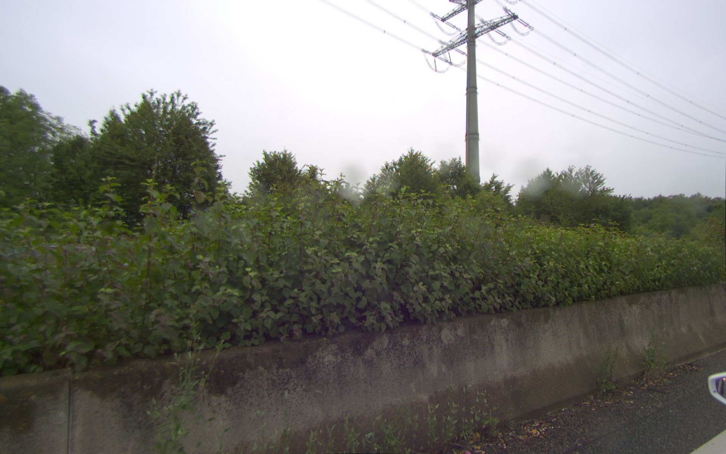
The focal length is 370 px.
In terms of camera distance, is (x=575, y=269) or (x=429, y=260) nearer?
(x=429, y=260)

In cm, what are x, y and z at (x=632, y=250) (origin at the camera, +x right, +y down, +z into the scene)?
(338, 26, 472)

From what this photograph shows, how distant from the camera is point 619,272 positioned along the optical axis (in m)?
4.19

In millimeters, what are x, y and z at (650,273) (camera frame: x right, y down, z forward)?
(3392, 502, 4436)

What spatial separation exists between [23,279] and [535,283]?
3824 millimetres

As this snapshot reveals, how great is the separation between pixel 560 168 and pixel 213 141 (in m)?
40.7

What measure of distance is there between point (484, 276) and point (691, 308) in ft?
13.0

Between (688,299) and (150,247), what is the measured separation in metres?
6.38

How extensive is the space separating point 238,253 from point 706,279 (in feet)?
20.7

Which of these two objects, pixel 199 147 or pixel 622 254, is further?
pixel 199 147

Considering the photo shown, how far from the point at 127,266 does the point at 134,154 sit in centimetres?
2567

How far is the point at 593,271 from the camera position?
4.02 meters

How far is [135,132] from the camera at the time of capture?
24711 millimetres

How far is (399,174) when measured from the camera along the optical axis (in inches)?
1196

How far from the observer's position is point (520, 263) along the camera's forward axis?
3642 millimetres

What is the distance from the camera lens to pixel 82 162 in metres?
23.4

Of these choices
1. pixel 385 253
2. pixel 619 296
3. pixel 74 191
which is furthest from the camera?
pixel 74 191

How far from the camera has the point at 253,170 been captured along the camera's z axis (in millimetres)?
31833

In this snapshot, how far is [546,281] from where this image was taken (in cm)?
355

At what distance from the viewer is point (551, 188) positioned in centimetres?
4160

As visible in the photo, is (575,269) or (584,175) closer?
(575,269)

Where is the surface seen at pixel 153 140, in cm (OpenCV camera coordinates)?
(-1419, -572, 2492)

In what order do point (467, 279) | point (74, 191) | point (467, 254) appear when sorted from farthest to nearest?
point (74, 191), point (467, 279), point (467, 254)
